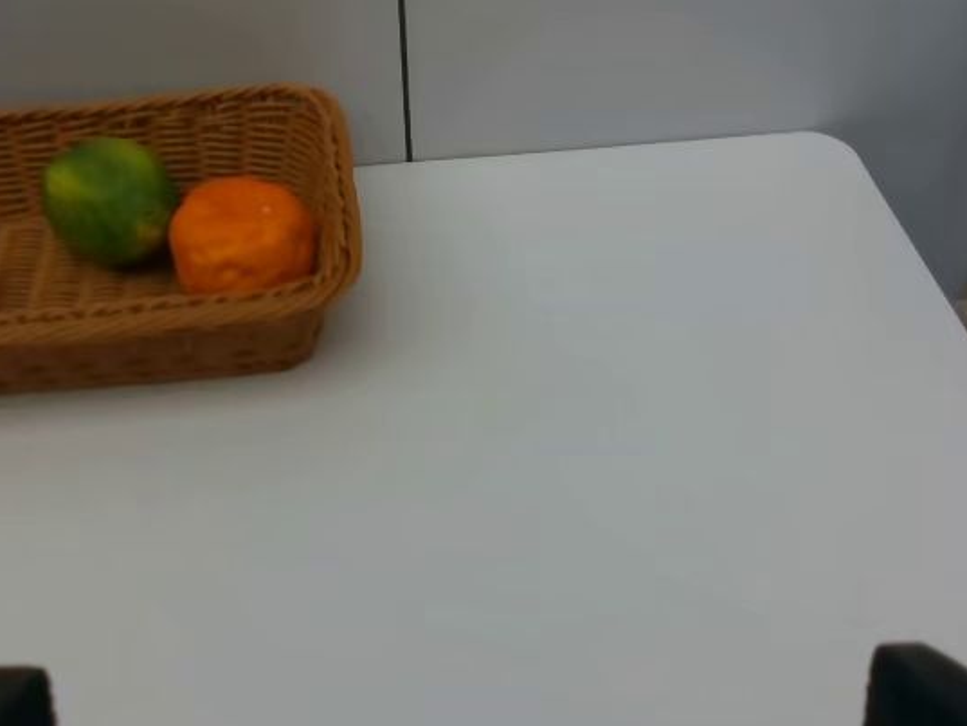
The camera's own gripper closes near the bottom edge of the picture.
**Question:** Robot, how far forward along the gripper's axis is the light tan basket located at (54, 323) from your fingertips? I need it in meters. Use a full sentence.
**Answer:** The light tan basket located at (54, 323) lies ahead of the gripper tips, along the gripper axis, by 0.364 meters.

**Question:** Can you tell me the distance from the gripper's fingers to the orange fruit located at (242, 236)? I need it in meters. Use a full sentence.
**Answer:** From the end effector fingertips to the orange fruit located at (242, 236) it is 0.426 meters.

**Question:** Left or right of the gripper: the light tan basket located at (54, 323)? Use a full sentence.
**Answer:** Horizontally, the light tan basket located at (54, 323) is offset from the gripper to the left.

